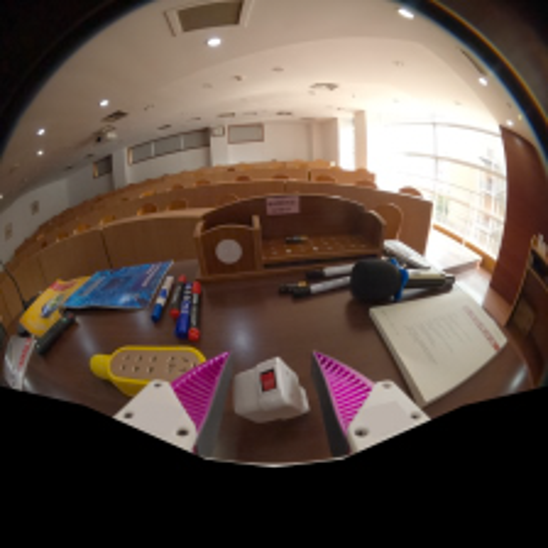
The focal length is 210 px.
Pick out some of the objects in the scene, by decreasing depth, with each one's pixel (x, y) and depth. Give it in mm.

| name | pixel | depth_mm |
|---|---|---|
| black pen | [343, 270] | 415 |
| blue booklet | [130, 287] | 403 |
| wooden desk organizer | [260, 233] | 396 |
| black pen | [319, 287] | 370 |
| blue marker | [160, 304] | 337 |
| red marker | [174, 304] | 334 |
| black microphone | [370, 280] | 321 |
| blue marker | [184, 321] | 297 |
| yellow power strip | [130, 368] | 188 |

